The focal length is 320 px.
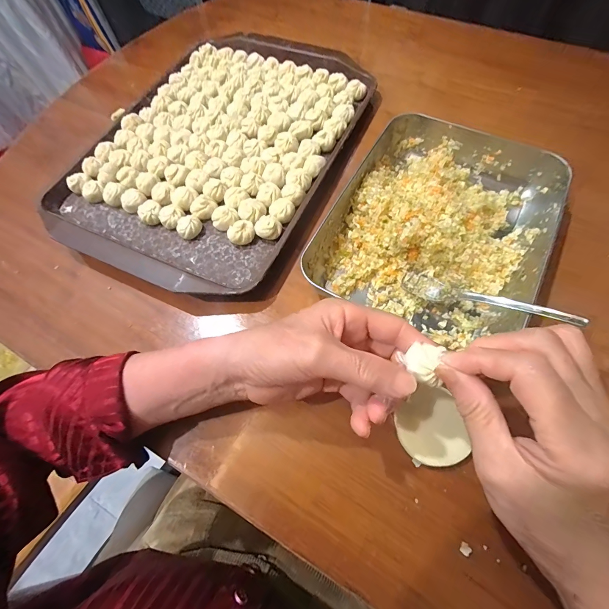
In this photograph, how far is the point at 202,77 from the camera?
47.1 centimetres

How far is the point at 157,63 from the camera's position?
1.811ft

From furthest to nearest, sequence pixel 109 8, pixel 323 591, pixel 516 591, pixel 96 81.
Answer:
pixel 109 8, pixel 96 81, pixel 323 591, pixel 516 591

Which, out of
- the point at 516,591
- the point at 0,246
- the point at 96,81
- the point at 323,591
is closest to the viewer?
the point at 516,591

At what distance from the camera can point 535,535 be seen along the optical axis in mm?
161

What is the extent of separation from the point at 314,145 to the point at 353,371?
31.5 centimetres

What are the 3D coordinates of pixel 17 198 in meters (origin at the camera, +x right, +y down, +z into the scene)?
(-0.342, -0.126, 0.377)

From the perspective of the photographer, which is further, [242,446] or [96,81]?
[96,81]

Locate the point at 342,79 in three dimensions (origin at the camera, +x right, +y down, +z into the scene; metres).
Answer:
(0.054, -0.319, 0.448)

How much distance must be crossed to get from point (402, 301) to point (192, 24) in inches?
24.99

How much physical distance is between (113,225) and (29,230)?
10.0cm

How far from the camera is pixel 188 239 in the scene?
0.352 metres

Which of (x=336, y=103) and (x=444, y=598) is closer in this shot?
(x=444, y=598)

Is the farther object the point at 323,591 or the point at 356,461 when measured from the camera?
the point at 323,591

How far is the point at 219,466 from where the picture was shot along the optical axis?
10.67 inches

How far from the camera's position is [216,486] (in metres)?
0.265

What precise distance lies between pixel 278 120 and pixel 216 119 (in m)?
0.082

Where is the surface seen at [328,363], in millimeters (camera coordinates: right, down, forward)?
(15, 35, 188)

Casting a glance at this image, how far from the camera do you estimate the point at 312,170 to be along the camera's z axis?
0.370 m

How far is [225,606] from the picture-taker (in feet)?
0.721

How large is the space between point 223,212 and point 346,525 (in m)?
0.317

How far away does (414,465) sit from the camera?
0.262 meters
